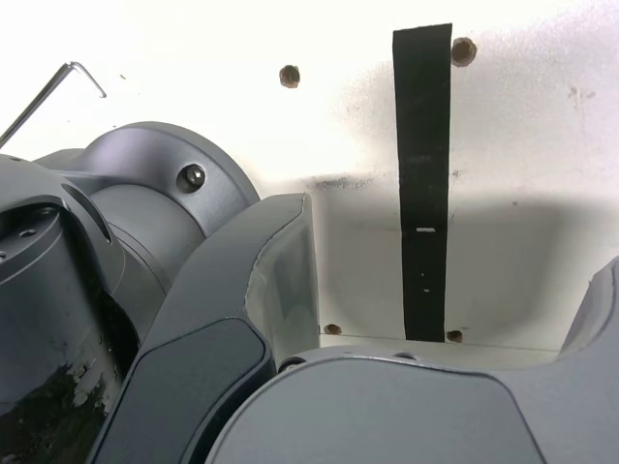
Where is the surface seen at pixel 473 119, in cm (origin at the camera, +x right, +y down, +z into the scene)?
(6.2, -4.3, 14.3)

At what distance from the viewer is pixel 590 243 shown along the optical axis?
156 mm

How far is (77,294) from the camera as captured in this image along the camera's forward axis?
4.17 inches

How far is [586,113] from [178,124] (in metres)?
0.16

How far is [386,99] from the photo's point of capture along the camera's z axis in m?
0.15

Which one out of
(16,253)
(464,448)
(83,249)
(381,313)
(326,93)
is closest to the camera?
(464,448)

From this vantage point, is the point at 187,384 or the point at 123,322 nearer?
the point at 187,384

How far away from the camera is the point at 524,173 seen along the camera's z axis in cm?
14.8

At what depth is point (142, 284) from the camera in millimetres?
132

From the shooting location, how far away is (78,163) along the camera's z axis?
0.566ft

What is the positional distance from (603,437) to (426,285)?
13.7cm

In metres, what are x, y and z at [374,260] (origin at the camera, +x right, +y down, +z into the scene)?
(0.032, 0.014, 0.184)

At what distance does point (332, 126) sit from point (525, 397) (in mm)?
125

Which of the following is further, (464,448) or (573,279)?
(573,279)

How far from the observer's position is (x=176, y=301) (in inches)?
3.18

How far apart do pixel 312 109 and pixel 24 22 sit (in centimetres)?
13.4

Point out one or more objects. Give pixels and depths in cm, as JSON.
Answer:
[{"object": "black strip", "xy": [422, 182], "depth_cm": 16.0}]

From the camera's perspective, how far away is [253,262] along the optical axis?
0.09 metres
